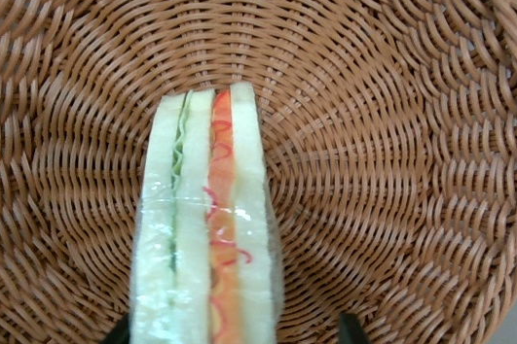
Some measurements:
With the sandwich as the goal, is the required motion of the basket @ column 425, row 158 to the left or to the right in the image?
Answer: left
Avoiding the sandwich: gripper up or down in frame?
Answer: down
which way does the basket @ column 425, row 158 move in the image to get to the sandwich, up or down?
Answer: down
Quick one: is the sandwich farther from the lens than the basket @ column 425, row 158, or closer?
Answer: closer
